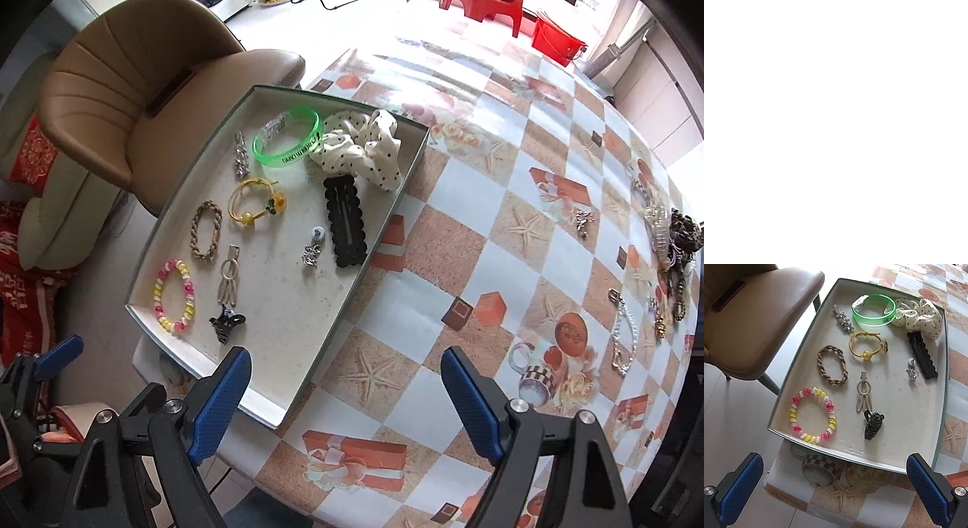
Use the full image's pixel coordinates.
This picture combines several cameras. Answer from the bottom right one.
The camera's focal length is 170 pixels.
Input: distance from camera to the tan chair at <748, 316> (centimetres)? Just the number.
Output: 45.2
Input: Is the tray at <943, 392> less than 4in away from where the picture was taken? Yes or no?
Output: No.
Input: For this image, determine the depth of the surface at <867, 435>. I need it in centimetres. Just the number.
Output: 21.1
